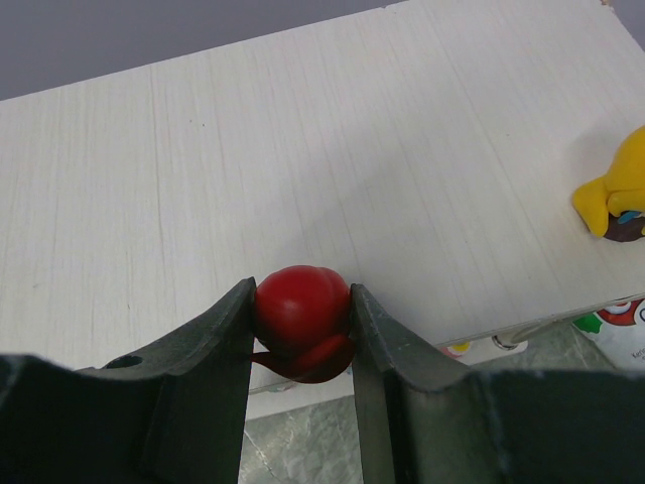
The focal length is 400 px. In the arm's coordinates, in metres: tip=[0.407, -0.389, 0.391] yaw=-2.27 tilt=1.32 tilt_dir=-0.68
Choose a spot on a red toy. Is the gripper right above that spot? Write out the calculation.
Red toy: pixel (300, 327)
Going straight down, the gripper lands at: (305, 291)
Error right in the image ≈ 0.003 m
Error up in the image ≈ -0.020 m
Image right, in the arm's axes = (cos(yaw), sin(yaw)) = (cos(-2.27), sin(-2.27)) = (-0.644, -0.765)
Image up, in the arm's axes = (-sin(yaw), cos(yaw)) = (0.765, -0.644)
Move = error right × image right + error up × image up = 0.003 × (-0.644, -0.765) + (-0.020) × (0.765, -0.644) = (-0.017, 0.011) m
New position = tip + move = (0.407, -0.389) + (-0.017, 0.011) = (0.390, -0.378) m
Length of the move = √((-0.017)² + 0.011²) = 0.02025 m
Lined up (within 0.02 m)? 0.02025 ≥ 0.02, so no
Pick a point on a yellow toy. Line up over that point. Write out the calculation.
Yellow toy: pixel (610, 202)
Going straight down, the gripper lands at: (305, 291)
Error right in the image ≈ 0.118 m
Error up in the image ≈ 0.032 m
Image right, in the arm's axes = (cos(yaw), sin(yaw)) = (cos(-2.27), sin(-2.27)) = (-0.644, -0.765)
Image up, in the arm's axes = (-sin(yaw), cos(yaw)) = (0.765, -0.644)
Move = error right × image right + error up × image up = 0.118 × (-0.644, -0.765) + 0.032 × (0.765, -0.644) = (-0.052, -0.111) m
New position = tip + move = (0.407, -0.389) + (-0.052, -0.111) = (0.355, -0.500) m
Length of the move = √((-0.052)² + (-0.111)²) = 0.123 m
Lined up to begin with (within 0.02 m)? 0.123 ≥ 0.02, so no
